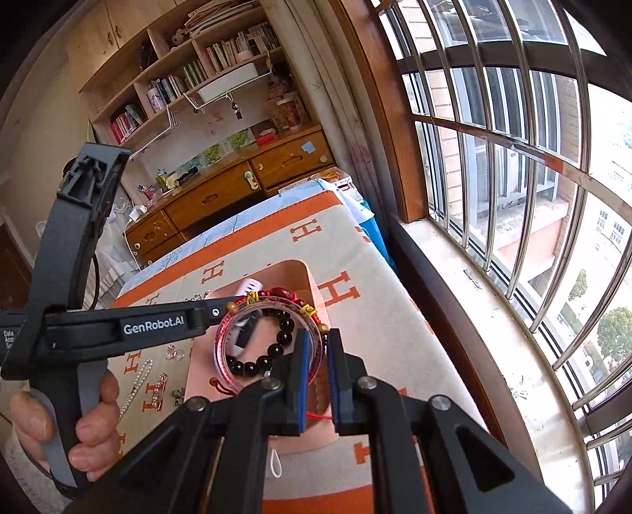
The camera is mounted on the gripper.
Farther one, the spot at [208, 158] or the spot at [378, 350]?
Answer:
spot at [208, 158]
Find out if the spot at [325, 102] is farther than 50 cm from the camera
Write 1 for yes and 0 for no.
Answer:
1
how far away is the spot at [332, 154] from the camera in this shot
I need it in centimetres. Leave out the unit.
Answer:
94.7
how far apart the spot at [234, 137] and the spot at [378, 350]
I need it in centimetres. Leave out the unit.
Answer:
153.9
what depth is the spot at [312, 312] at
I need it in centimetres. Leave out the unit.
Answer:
12.9
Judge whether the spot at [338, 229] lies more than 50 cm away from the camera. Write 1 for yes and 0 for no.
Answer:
0
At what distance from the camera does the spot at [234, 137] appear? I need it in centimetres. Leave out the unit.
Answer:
129.0
